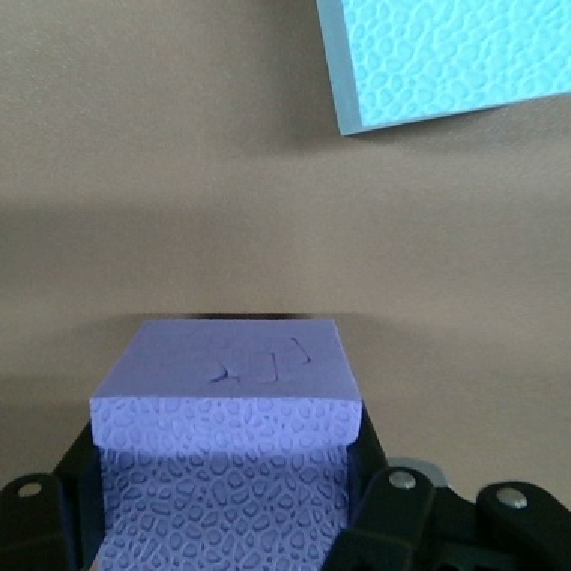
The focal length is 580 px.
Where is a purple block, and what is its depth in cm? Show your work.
Pixel: (227, 418)
Edge pixels: (96, 444), (344, 447)
Span in pixels = sqrt((344 - 96)^2 + (447 - 444)^2) = 248 px
Actual span ≈ 5.6 cm
Distance from the camera = focal length * actual span / span in pixels = 580 * 5.6 / 248 = 13.1 cm
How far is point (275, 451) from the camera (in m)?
0.127
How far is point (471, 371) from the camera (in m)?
0.204
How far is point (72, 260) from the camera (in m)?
0.204
